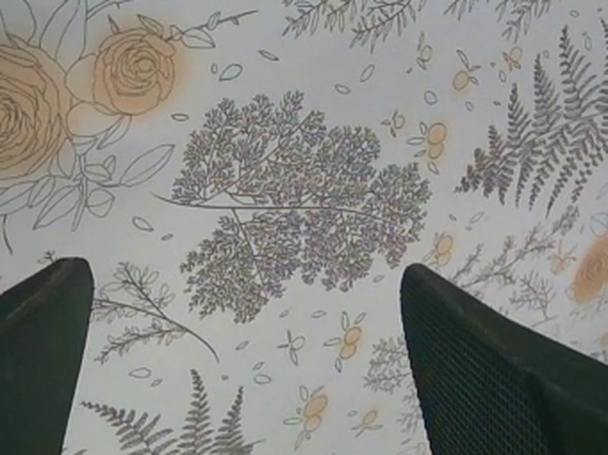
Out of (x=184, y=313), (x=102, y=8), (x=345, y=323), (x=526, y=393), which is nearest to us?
(x=526, y=393)

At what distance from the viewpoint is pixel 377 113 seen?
0.888 feet

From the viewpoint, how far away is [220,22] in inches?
8.39

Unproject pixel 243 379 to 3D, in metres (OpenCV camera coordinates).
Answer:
(-0.025, 0.061, 0.286)

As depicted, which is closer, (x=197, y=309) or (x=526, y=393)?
(x=526, y=393)

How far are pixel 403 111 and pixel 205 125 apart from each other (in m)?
0.09

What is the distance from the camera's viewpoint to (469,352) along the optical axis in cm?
10.4

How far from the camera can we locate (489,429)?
0.10m

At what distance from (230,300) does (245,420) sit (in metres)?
0.06

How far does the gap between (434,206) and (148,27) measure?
0.533ft

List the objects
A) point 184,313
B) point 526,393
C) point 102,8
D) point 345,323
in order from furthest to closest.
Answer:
point 345,323, point 184,313, point 102,8, point 526,393

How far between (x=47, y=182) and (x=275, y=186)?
8.5 centimetres

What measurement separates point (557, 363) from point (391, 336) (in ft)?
0.81

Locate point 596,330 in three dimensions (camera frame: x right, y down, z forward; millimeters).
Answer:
(189, 67, 473)

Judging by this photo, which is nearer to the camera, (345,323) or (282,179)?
(282,179)

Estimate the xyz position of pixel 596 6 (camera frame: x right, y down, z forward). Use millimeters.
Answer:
(136, -103, 330)

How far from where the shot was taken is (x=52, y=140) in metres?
0.20

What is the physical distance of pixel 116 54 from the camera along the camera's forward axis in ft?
0.65

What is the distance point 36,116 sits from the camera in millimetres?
190

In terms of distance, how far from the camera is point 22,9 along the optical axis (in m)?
0.17

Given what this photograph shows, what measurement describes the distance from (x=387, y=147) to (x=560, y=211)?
0.15 m

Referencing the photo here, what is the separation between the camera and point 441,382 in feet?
0.39

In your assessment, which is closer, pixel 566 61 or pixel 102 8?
pixel 102 8
